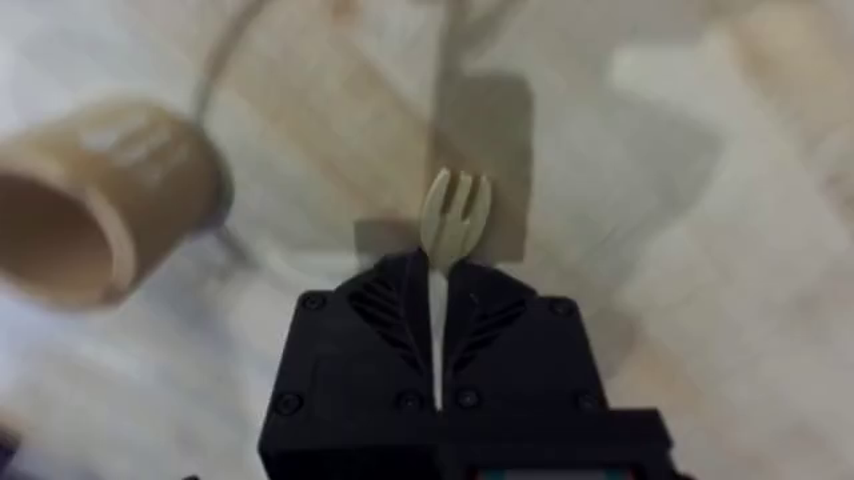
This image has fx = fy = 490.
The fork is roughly one inch across.
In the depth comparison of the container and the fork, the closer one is the container.
